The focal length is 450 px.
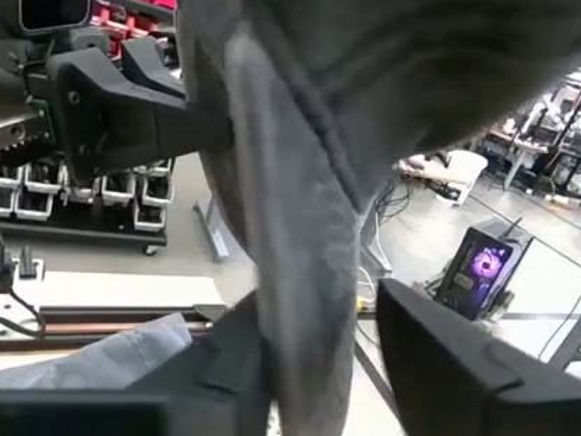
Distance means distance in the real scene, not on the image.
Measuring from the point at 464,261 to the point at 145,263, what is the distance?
1840mm

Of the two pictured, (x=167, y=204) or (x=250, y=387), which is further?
(x=167, y=204)

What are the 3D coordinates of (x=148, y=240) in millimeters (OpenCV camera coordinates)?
(-800, 125, 2501)

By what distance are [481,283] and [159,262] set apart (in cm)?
185.7

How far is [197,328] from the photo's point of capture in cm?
75.6

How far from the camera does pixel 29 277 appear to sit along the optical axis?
729mm

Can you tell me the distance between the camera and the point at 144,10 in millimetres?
2146

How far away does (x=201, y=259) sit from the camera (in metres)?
2.691

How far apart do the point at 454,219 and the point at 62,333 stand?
5.065 metres

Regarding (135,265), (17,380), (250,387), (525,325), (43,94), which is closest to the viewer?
(250,387)

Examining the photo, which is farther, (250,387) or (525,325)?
(525,325)

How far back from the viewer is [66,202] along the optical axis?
235.7cm

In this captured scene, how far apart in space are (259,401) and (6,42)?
234 millimetres

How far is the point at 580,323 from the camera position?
100.73 inches

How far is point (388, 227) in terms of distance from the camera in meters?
4.317

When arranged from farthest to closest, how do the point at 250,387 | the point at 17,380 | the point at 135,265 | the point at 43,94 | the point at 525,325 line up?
the point at 525,325 → the point at 135,265 → the point at 17,380 → the point at 43,94 → the point at 250,387

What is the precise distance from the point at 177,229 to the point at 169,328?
260.5cm

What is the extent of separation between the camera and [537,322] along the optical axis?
339.2 cm

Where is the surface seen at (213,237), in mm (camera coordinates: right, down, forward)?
(-504, 128, 2934)

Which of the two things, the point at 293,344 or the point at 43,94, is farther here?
the point at 43,94

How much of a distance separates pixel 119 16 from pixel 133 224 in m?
1.069

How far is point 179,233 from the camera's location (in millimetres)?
2899

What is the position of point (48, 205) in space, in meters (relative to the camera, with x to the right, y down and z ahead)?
(-1.233, -0.064, 2.240)
